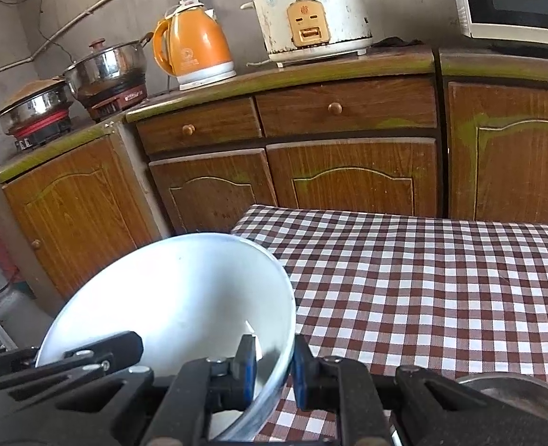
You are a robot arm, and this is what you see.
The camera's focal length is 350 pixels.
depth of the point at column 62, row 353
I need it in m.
Depth: 0.135 m.
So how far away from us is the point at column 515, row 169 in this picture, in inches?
The depth is 21.5 in.
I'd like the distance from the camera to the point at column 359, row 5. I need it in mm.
It's roughly 690 mm from the lens.
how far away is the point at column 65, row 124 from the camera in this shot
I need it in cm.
Roughly 110.0 cm.
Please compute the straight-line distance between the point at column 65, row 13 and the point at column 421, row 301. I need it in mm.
About 1894 mm apart.
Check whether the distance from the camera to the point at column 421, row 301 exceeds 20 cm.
yep
